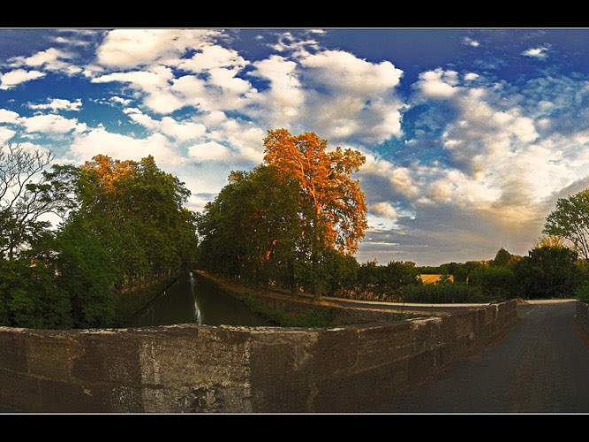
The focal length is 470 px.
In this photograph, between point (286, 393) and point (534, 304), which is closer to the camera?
point (286, 393)

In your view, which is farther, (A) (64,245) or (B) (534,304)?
(B) (534,304)

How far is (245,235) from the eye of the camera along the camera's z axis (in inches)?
979

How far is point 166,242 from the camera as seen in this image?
2680 cm

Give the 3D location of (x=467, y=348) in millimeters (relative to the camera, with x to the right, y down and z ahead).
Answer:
(2790, 2206, 8869)

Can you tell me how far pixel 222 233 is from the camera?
2740 cm

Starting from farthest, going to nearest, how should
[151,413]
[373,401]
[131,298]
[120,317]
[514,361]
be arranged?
1. [131,298]
2. [120,317]
3. [514,361]
4. [373,401]
5. [151,413]

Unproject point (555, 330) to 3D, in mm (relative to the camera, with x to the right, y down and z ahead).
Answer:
(6371, 2822, 13761)

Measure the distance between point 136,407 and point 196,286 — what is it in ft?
147

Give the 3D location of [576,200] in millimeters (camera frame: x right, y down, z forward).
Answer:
(18965, -1441, 38141)

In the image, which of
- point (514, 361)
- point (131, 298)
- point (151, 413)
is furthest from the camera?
point (131, 298)

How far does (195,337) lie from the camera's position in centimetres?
434

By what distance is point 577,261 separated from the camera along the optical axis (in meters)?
37.8

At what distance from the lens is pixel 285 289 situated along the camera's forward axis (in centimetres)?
2698

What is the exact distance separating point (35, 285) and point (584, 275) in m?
33.9

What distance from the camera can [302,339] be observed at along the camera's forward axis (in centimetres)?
467

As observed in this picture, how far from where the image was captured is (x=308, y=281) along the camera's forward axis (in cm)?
2240

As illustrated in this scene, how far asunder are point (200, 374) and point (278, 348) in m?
0.78

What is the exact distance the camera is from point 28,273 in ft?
27.1

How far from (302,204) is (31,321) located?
17.3 metres

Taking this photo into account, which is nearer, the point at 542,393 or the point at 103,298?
the point at 542,393

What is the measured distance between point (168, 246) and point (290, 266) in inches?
324

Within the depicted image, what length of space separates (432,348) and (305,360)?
293 centimetres
